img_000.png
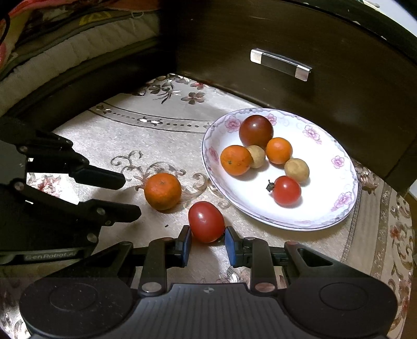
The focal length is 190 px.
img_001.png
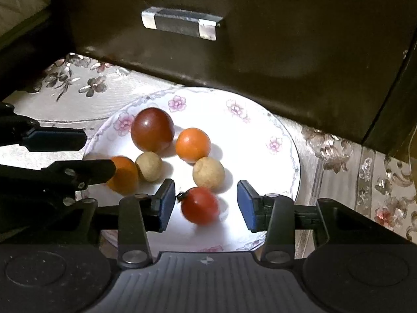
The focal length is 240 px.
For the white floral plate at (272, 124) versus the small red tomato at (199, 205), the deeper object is the white floral plate.
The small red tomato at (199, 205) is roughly 2.7 centimetres across.
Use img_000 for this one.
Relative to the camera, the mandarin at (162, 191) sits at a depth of 16.4 centimetres.
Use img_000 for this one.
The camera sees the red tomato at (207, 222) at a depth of 13.4 centimetres.
